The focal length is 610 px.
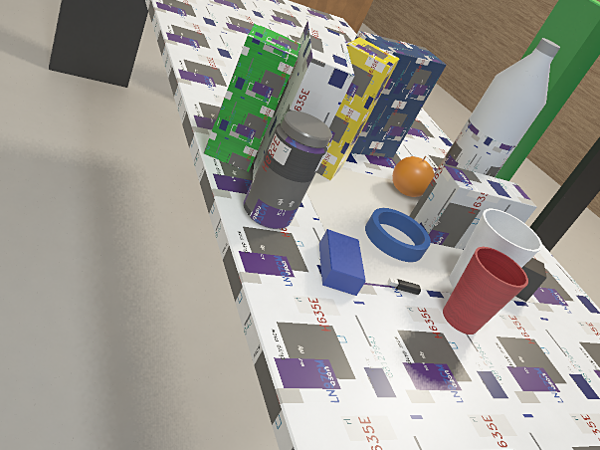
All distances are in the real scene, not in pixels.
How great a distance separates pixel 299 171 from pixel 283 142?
0.135 ft

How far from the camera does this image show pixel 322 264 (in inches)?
30.68

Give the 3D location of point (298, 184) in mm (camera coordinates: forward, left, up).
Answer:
(768, 3, 51)

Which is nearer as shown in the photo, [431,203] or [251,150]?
[251,150]

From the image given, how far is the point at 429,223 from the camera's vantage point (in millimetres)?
946

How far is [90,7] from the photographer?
2257mm

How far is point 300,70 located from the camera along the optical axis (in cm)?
79.6

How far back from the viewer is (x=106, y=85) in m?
2.454

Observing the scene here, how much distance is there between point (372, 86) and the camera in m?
0.902

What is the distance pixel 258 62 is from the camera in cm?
81.4

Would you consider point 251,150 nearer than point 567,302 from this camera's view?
Yes

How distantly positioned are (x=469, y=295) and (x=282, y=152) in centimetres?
29.2

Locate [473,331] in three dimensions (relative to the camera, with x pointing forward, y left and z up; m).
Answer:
(0.797, -0.223, -0.137)

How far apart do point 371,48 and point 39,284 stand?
3.396ft

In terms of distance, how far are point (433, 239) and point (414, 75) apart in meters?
0.293

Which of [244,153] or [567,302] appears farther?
[567,302]

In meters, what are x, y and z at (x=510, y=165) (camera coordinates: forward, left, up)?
(2.192, -0.746, 0.209)

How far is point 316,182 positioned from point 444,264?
230 mm

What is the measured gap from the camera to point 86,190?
1865 millimetres

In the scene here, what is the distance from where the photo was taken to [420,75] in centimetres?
105.5

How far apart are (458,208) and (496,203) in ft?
0.200
